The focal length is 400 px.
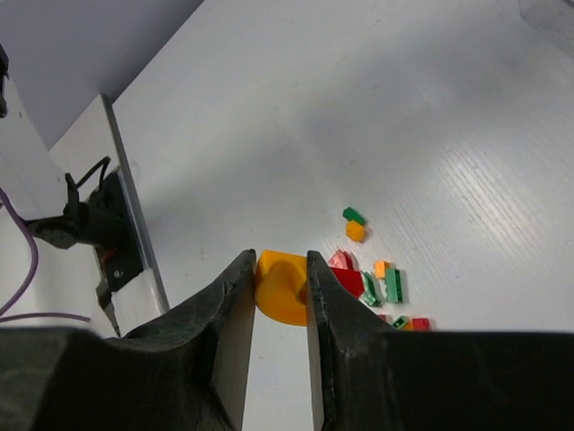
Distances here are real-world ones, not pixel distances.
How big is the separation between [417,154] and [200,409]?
0.372 m

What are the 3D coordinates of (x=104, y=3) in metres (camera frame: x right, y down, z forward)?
(-0.300, -0.349, 0.642)

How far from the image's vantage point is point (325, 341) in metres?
0.078

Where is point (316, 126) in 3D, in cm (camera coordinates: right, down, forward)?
(3.5, -10.7, 47.3)

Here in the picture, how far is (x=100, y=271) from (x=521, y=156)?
596 millimetres

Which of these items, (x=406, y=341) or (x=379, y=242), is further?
(x=379, y=242)

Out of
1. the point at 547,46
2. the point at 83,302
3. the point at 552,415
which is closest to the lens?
the point at 552,415

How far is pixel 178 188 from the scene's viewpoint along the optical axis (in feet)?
1.924

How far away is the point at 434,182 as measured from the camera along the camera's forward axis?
38.0cm

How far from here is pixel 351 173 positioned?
0.433 metres

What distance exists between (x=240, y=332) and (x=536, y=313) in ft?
0.983

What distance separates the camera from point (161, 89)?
66.8 centimetres

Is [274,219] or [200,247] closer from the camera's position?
[274,219]

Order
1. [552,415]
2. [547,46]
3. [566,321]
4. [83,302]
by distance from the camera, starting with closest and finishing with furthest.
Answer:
[552,415] → [566,321] → [547,46] → [83,302]

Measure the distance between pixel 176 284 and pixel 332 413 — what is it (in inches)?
19.92

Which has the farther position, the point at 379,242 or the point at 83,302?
the point at 83,302

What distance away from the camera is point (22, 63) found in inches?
26.25

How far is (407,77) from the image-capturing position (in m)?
0.421

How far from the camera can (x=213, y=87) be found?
0.594 meters

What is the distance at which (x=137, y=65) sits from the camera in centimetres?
75.0

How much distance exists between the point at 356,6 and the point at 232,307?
48.7 cm

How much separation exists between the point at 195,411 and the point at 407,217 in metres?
0.352

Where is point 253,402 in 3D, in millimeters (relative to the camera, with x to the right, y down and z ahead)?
(-37, 207, 438)
